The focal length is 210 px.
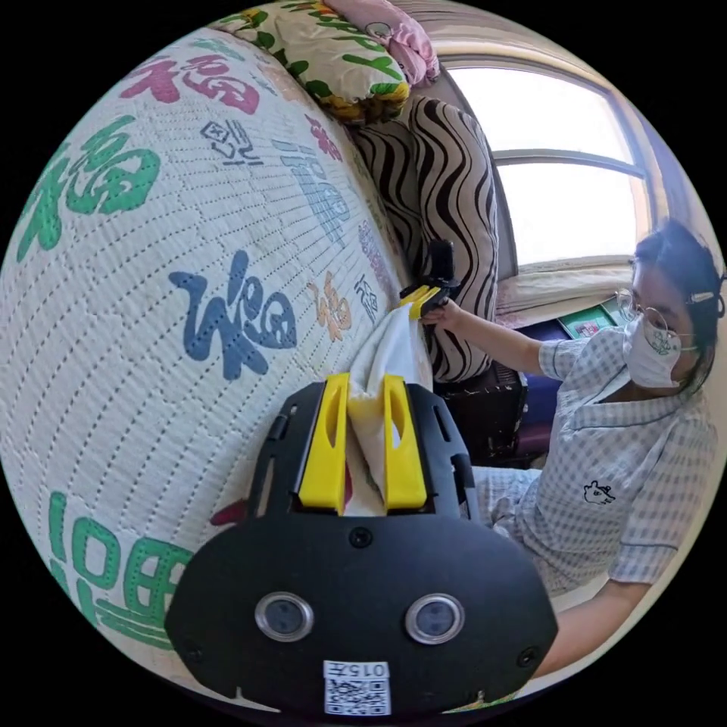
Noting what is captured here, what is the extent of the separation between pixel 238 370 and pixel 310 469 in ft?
0.21

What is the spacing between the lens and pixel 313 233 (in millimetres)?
180

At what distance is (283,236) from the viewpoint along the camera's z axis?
0.14 m

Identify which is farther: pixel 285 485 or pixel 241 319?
pixel 241 319

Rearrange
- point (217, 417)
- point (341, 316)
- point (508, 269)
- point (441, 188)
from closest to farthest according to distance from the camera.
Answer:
point (217, 417) → point (341, 316) → point (441, 188) → point (508, 269)

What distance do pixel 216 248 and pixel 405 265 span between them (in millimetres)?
665

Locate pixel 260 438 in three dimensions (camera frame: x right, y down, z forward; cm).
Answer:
(-5.9, 3.7, 10.4)

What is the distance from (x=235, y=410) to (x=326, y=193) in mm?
283

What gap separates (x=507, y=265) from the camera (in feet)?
2.93

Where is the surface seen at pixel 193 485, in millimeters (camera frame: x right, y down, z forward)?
(-78, 51, 67)

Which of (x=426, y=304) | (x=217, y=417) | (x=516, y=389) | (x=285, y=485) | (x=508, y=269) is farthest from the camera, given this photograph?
(x=508, y=269)

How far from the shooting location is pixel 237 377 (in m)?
0.10

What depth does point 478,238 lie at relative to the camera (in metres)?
0.49

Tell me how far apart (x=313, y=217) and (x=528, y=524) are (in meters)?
0.70

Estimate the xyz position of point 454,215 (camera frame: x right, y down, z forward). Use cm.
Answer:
(23.6, -42.5, 45.9)

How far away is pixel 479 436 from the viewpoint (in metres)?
0.94

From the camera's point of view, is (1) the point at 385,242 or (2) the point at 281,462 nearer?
(2) the point at 281,462

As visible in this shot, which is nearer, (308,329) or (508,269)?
(308,329)

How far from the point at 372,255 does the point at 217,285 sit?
30.0 cm

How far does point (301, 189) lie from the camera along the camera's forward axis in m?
0.17

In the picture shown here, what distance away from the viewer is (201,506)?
0.07 meters

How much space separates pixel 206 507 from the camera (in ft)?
0.23

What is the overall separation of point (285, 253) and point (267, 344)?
0.08 metres
